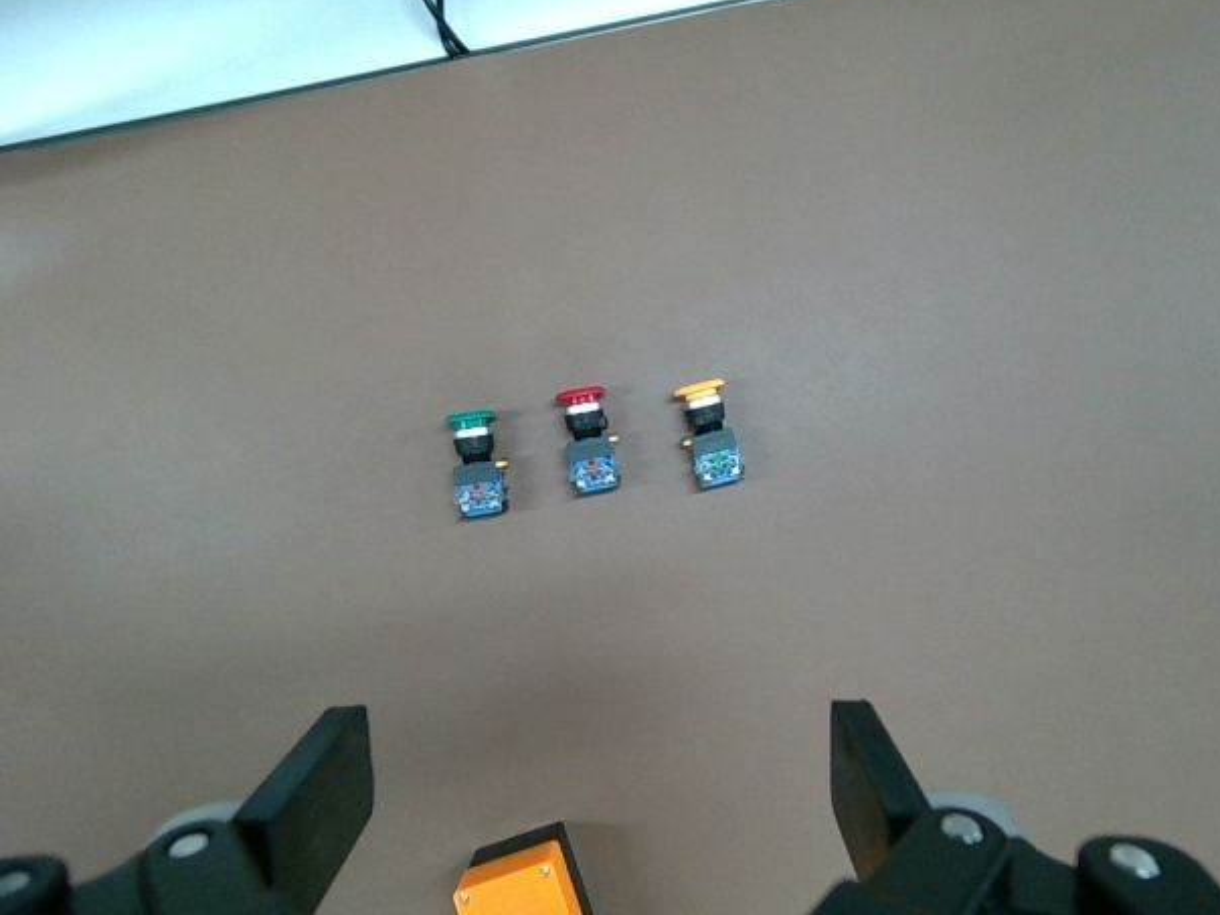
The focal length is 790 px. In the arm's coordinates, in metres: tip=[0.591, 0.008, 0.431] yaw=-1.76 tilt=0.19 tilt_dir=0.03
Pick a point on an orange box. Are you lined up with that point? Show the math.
Orange box: pixel (525, 877)
Spot straight below the gripper: (657, 549)
Offset right in the picture ≈ -0.091 m
Offset up in the picture ≈ -0.217 m
Picture right, in the arm's axes = (cos(yaw), sin(yaw)) = (cos(-1.76), sin(-1.76)) = (-0.188, -0.982)
Picture up, in the arm's axes = (-sin(yaw), cos(yaw)) = (0.982, -0.188)
Move = offset right × picture right + offset up × picture up = -0.091 × (-0.188, -0.982) + (-0.217) × (0.982, -0.188) = (-0.196, 0.130) m
New position = tip + move = (0.591, 0.008) + (-0.196, 0.130) = (0.395, 0.138) m
Distance to move = √((-0.196)² + 0.130²) = 0.235 m
Lined up (within 0.02 m)? 0.235 ≥ 0.02, so no
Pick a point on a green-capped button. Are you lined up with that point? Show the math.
Green-capped button: pixel (472, 464)
Spot straight below the gripper: (657, 549)
Offset right in the picture ≈ -0.135 m
Offset up in the picture ≈ 0.066 m
Picture right, in the arm's axes = (cos(yaw), sin(yaw)) = (cos(-1.76), sin(-1.76)) = (-0.188, -0.982)
Picture up, in the arm's axes = (-sin(yaw), cos(yaw)) = (0.982, -0.188)
Move = offset right × picture right + offset up × picture up = -0.135 × (-0.188, -0.982) + 0.066 × (0.982, -0.188) = (0.090, 0.120) m
New position = tip + move = (0.591, 0.008) + (0.090, 0.120) = (0.681, 0.128) m
Distance to move = √(0.090² + 0.120²) = 0.150 m
Lined up (within 0.02 m)? 0.150 ≥ 0.02, so no
